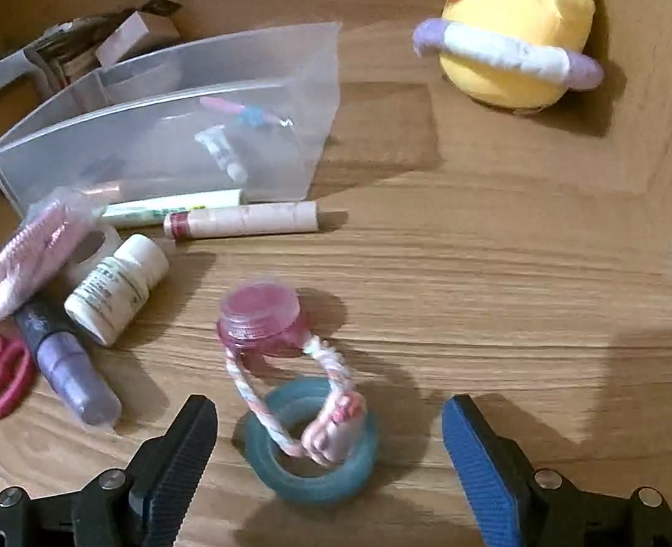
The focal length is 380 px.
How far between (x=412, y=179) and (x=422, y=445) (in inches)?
6.11

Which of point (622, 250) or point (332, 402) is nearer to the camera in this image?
point (332, 402)

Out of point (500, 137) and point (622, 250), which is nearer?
point (622, 250)

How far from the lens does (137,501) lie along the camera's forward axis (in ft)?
0.198

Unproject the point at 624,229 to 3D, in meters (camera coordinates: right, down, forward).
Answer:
(0.172, -0.030, 0.180)

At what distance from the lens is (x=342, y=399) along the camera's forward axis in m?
0.098

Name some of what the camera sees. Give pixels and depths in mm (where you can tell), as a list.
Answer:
- teal ring (310, 453)
- clear plastic bin (161, 112)
- white pill bottle (118, 286): 147 mm
- yellow bunny plush (514, 19): 205 mm
- pink jar (264, 317): 135 mm
- bagged pink rope (31, 249)

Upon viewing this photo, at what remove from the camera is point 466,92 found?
0.933 ft

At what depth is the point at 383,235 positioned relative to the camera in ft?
0.615

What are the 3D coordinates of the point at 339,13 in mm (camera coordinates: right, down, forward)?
(6, -288, 352)

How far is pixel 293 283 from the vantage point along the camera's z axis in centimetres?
17.0

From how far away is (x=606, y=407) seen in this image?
0.113 m

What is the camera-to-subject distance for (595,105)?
266 millimetres

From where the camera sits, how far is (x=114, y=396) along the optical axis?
12.4 cm

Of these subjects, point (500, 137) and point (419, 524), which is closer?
point (419, 524)

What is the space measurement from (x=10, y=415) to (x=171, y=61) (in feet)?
1.028

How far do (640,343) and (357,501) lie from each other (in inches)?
5.47
